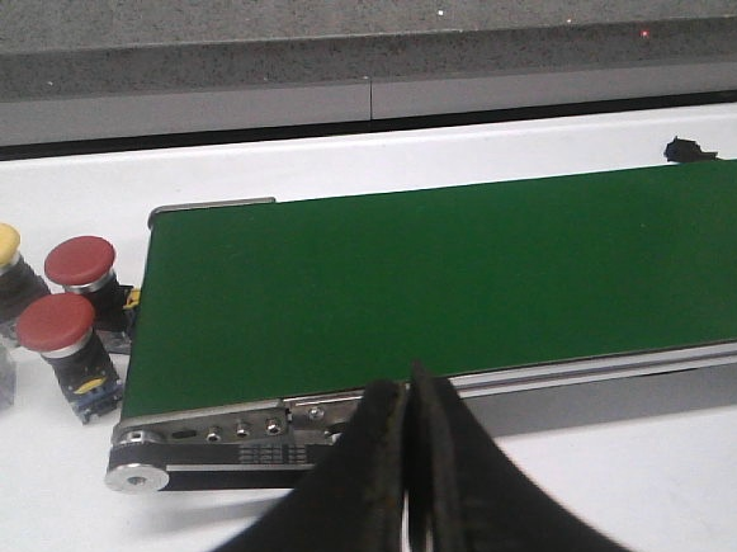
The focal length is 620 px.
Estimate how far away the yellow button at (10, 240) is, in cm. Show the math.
Physical span: about 2.2 cm
Endpoints: (10, 226), (10, 262)
Apparent span = 262 - 226 = 36 px
Distance = focal length * physical span / apparent span = 620 * 2.2 / 36 = 37.9 cm
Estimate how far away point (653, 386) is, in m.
0.396
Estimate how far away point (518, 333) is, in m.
0.338
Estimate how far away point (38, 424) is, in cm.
37.2
